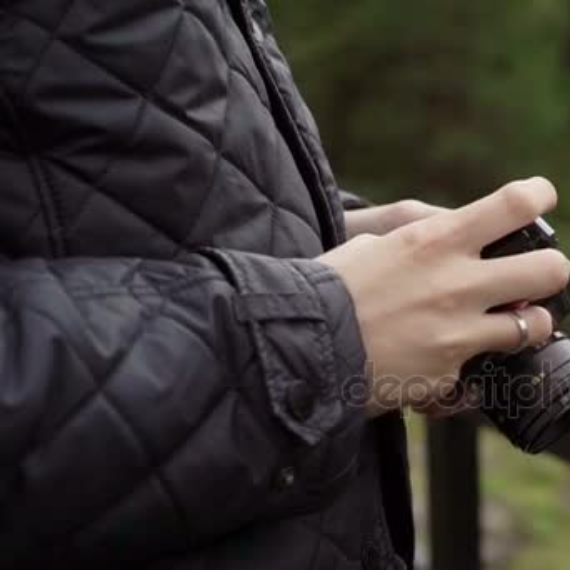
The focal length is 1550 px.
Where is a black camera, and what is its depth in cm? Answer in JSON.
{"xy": [535, 370], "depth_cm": 77.7}
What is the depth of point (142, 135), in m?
0.719
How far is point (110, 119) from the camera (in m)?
0.710
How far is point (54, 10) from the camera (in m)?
0.704
